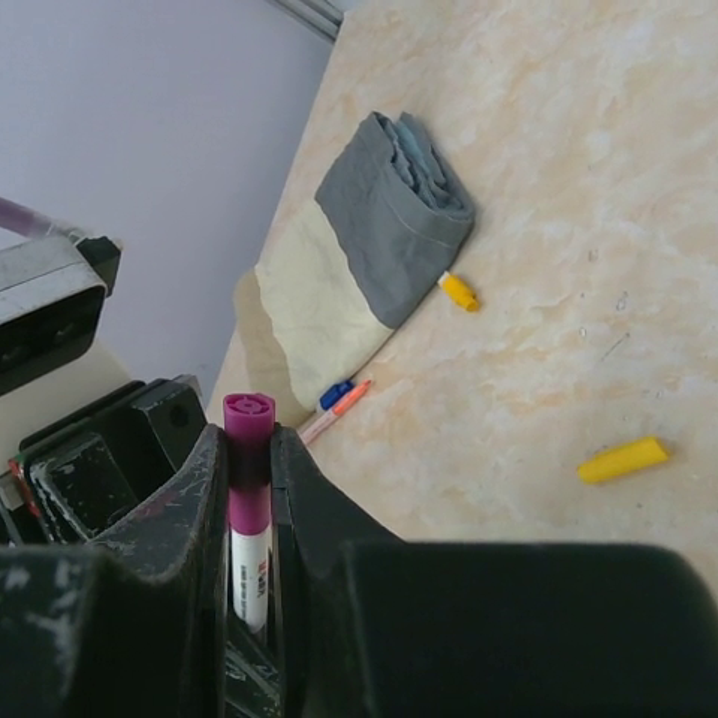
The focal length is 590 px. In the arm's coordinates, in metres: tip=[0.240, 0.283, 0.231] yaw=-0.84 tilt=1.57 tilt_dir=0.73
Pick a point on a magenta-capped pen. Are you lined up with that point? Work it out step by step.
Magenta-capped pen: at (247, 412)
Going straight down, the gripper lands at: (700, 596)
Gap right in the image: about 0.011 m, ignoring height (the point only appears left of the landing spot because of the viewpoint)
Gap up in the image: about 0.000 m
Image right, in the arm's axes = (cos(yaw), sin(yaw)) = (cos(-0.84), sin(-0.84)) = (0.667, -0.745)
Image up, in the arm's axes = (-sin(yaw), cos(yaw)) = (0.745, 0.667)
Move = gap right * image right + gap up * image up = 0.011 * (0.667, -0.745) + 0.000 * (0.745, 0.667) = (0.007, -0.008) m
New position = tip + move = (0.240, 0.283) + (0.007, -0.008) = (0.247, 0.275) m
Distance to move = sqrt(0.007^2 + (-0.008)^2) = 0.011 m
Lined up (within 0.02 m)? 0.011 < 0.02, so yes
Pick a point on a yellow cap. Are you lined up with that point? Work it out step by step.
Yellow cap: at (646, 452)
Going straight down, the gripper lands at: (700, 596)
Gap right in the image: about 0.009 m, ignoring height (the point only appears left of the landing spot because of the viewpoint)
Gap up in the image: about 0.060 m
Image right, in the arm's axes = (cos(yaw), sin(yaw)) = (cos(-0.84), sin(-0.84)) = (0.667, -0.745)
Image up, in the arm's axes = (-sin(yaw), cos(yaw)) = (0.745, 0.667)
Move = gap right * image right + gap up * image up = 0.009 * (0.667, -0.745) + 0.060 * (0.745, 0.667) = (0.051, 0.033) m
New position = tip + move = (0.240, 0.283) + (0.051, 0.033) = (0.291, 0.316) m
Distance to move = sqrt(0.051^2 + 0.033^2) = 0.061 m
Lined up (within 0.02 m)? 0.061 >= 0.02, so no
